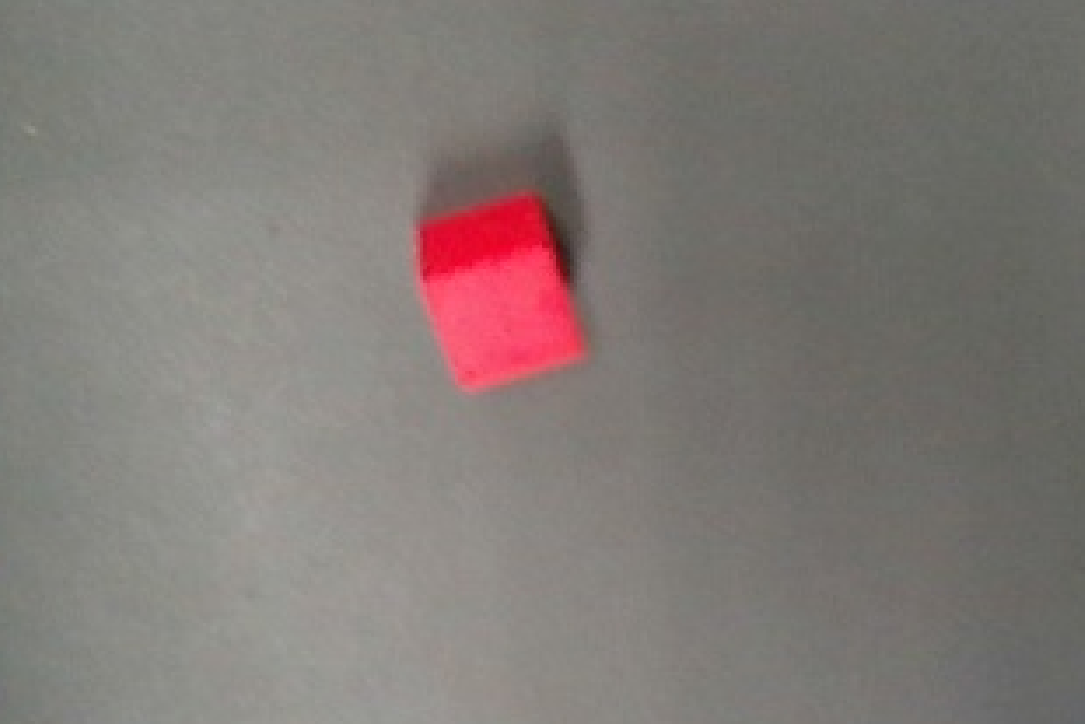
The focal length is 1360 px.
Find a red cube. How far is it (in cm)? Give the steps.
Pixel: (495, 292)
Edges: (472, 208), (520, 376)
Span in the image = sqrt((520 - 472)**2 + (376 - 208)**2) = 175 px
Real span ~ 4.8 cm
Distance = focal length * real span / span in the image = 1360 * 4.8 / 175 = 37.3 cm
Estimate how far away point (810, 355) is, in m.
0.421
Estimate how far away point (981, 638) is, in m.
0.496
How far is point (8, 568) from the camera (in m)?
0.411
